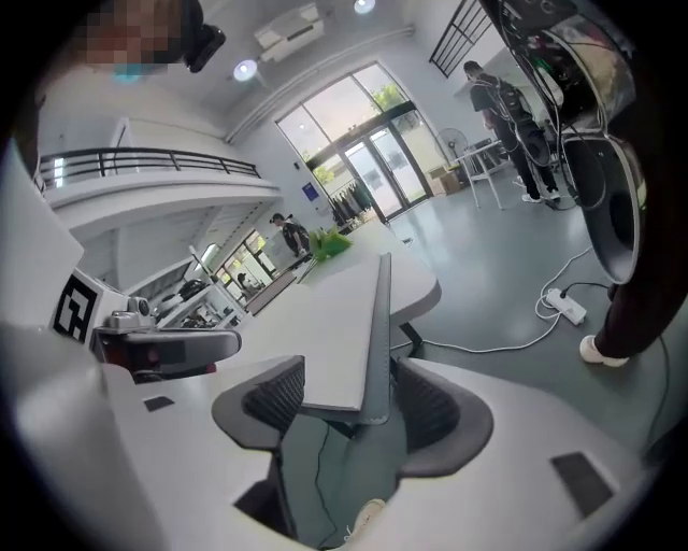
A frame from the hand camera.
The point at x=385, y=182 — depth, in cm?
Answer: Close to 409.4 cm.
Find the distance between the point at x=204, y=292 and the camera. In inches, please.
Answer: Around 57.9 in.
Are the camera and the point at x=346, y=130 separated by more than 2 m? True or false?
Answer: true
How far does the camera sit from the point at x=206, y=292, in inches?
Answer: The depth is 59.3 in.
